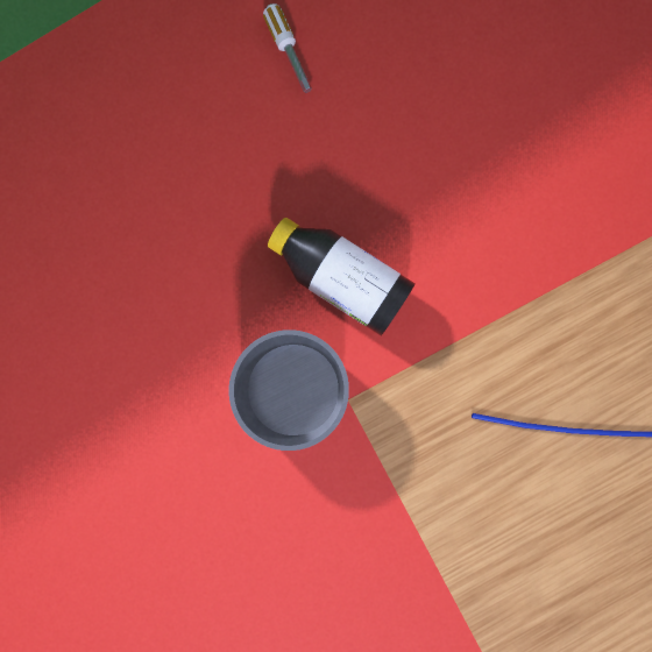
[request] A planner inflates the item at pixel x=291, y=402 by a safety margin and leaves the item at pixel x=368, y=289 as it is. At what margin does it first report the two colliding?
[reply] 0.034 m
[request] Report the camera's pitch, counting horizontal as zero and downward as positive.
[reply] 84 degrees
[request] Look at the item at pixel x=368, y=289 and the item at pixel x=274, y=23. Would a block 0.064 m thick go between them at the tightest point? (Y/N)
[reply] Y
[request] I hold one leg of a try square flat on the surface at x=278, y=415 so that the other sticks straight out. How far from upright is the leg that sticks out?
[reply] 0 degrees
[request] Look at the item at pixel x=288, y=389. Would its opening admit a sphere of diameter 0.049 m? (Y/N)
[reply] Y
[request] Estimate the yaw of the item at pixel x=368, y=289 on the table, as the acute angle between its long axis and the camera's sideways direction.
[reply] 33 degrees
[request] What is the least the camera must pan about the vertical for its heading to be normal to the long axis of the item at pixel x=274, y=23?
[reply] 66 degrees
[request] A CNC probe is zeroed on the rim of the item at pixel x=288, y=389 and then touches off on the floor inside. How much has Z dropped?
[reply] 0.062 m
